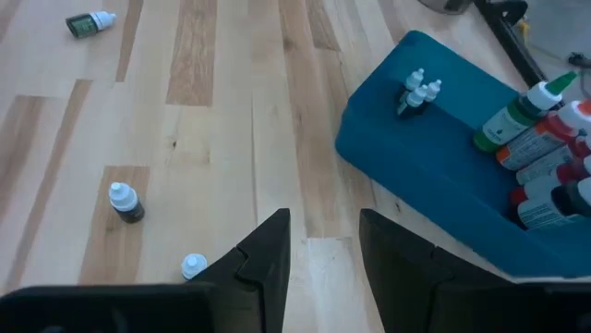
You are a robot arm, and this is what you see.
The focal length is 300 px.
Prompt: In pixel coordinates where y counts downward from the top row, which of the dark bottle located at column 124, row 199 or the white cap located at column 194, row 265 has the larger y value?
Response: the white cap

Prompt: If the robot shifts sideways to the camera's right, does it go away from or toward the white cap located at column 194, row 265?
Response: away from

